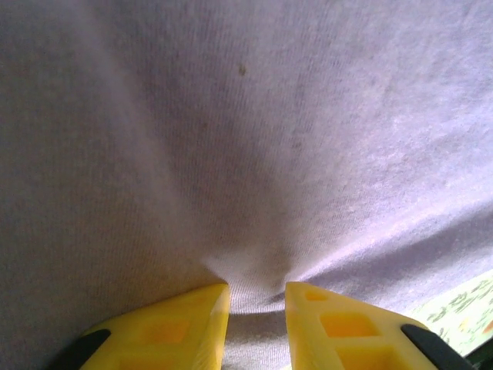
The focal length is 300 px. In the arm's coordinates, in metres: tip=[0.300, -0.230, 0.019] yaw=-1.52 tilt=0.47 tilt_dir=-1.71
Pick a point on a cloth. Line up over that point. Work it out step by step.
Cloth: pixel (256, 146)
Where the gripper would land: (254, 295)
Offset right in the picture ≈ 0.001 m
Offset up in the picture ≈ 0.050 m
Picture right, in the arm's axes = (cos(yaw), sin(yaw)) = (cos(-1.52), sin(-1.52)) = (0.051, -0.999)
Picture up, in the arm's axes = (-sin(yaw), cos(yaw)) = (0.999, 0.051)
Move = offset right × picture right + offset up × picture up = 0.001 × (0.051, -0.999) + 0.050 × (0.999, 0.051) = (0.050, 0.002) m
Goal = tip + move = (0.300, -0.230) + (0.050, 0.002) = (0.350, -0.228) m
Length of the move = √(0.050² + 0.002²) = 0.050 m
Lined up already (within 0.02 m)? 0.050 ≥ 0.02, so no
